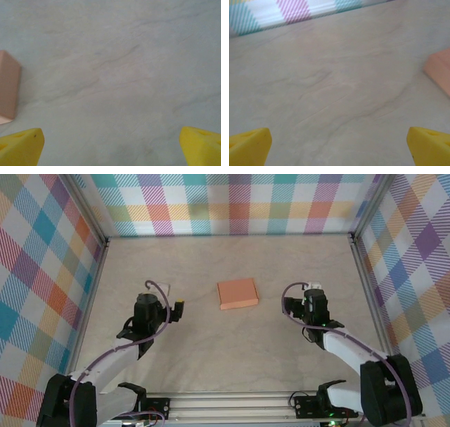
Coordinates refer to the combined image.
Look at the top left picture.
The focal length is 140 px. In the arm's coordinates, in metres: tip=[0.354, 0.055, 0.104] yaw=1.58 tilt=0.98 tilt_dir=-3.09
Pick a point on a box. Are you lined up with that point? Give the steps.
Box: pixel (9, 88)
Going straight down, the gripper lands at: (115, 146)
Error right in the picture ≈ -0.160 m
Error up in the picture ≈ 0.080 m
Picture right, in the arm's axes = (cos(yaw), sin(yaw)) = (cos(1.58), sin(1.58)) = (-0.009, 1.000)
Picture up, in the arm's axes = (-sin(yaw), cos(yaw)) = (-1.000, -0.009)
Move = error right × picture right + error up × picture up = -0.160 × (-0.009, 1.000) + 0.080 × (-1.000, -0.009) = (-0.079, -0.161) m
New position = tip + move = (0.354, 0.055) + (-0.079, -0.161) = (0.275, -0.106) m
Length of the move = √((-0.079)² + (-0.161)²) = 0.179 m
Lined up (within 0.02 m)? 0.179 ≥ 0.02, so no
